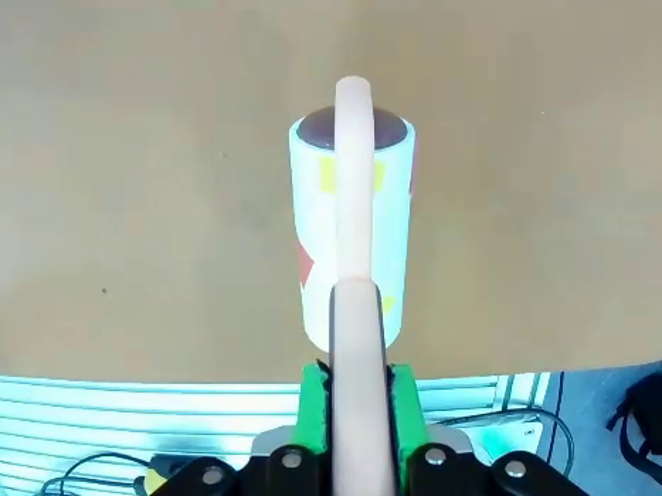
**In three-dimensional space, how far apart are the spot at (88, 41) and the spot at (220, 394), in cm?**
My estimate is 35.2 cm.

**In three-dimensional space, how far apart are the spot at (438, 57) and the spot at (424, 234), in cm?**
My estimate is 11.1 cm.

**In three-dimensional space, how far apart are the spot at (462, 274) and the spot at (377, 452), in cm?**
My estimate is 23.9 cm.

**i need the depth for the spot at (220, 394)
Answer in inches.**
19.5 in, roughly.

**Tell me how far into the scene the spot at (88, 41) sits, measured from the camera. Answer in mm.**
I'd estimate 275 mm.

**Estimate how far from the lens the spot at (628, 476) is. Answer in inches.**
Approximately 70.2 in.

